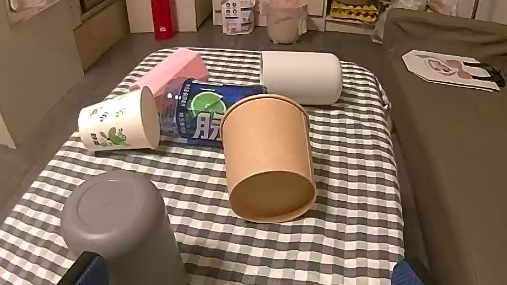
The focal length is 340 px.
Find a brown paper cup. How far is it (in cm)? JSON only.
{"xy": [269, 157], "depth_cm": 26.4}
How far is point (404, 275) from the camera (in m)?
0.096
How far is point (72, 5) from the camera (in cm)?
144.9
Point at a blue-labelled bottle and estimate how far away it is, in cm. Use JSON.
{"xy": [197, 113], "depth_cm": 34.9}
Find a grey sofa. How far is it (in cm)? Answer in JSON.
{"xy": [468, 155], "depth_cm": 68.9}
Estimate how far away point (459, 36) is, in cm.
101.5
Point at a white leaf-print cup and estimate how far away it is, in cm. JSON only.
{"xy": [120, 122], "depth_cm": 33.8}
